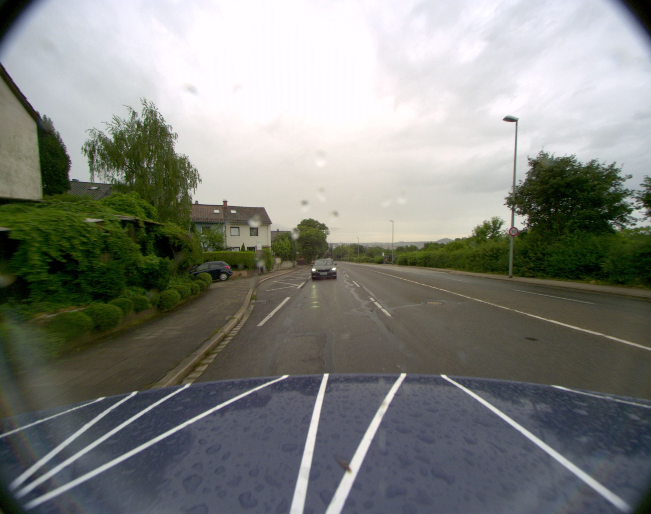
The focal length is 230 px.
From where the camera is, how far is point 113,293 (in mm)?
4761

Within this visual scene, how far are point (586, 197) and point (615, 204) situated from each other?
173 centimetres

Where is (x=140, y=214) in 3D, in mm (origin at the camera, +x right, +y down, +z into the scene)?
(-6649, -1598, 8156)

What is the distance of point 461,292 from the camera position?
10189 mm

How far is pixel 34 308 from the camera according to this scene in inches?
154

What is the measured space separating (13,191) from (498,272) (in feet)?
89.1

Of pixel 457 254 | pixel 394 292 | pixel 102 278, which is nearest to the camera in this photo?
pixel 102 278

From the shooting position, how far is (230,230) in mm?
30798

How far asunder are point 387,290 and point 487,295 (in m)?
4.06

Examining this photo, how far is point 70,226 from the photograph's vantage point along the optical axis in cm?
425

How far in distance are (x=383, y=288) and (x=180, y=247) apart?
9.20m

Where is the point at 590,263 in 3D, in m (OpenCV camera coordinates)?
(13.58, 0.19, 11.79)

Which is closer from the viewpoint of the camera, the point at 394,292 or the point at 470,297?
the point at 470,297

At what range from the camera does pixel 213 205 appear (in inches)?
1328

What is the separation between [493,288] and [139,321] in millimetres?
14376

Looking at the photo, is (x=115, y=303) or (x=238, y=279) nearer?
(x=115, y=303)

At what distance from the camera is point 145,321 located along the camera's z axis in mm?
5713

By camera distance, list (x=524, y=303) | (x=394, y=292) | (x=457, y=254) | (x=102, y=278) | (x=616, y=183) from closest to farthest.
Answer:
(x=102, y=278)
(x=524, y=303)
(x=394, y=292)
(x=616, y=183)
(x=457, y=254)

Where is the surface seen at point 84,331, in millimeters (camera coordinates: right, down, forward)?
(-4055, 1201, 3819)

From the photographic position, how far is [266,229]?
3283 centimetres

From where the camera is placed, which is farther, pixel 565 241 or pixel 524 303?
pixel 565 241

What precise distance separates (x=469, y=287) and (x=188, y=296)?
12.7 meters

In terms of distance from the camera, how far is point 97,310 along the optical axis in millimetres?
4689
